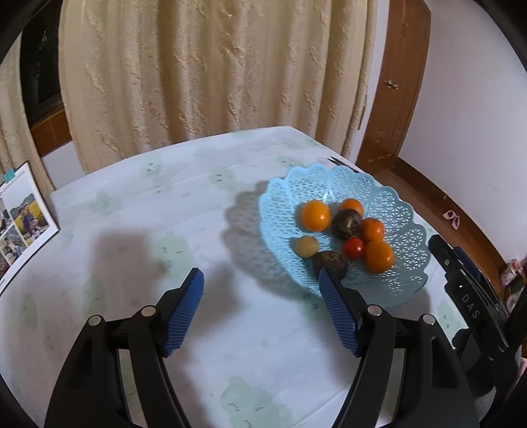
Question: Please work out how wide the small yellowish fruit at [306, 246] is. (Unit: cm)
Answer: 2.8 cm

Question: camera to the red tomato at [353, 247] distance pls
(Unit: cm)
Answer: 21.6 cm

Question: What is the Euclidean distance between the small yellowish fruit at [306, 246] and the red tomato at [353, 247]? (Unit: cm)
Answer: 5.7 cm

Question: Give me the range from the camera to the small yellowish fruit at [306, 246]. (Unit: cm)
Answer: 21.8 cm

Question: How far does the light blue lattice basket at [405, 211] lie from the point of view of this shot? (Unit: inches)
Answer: 9.1 in

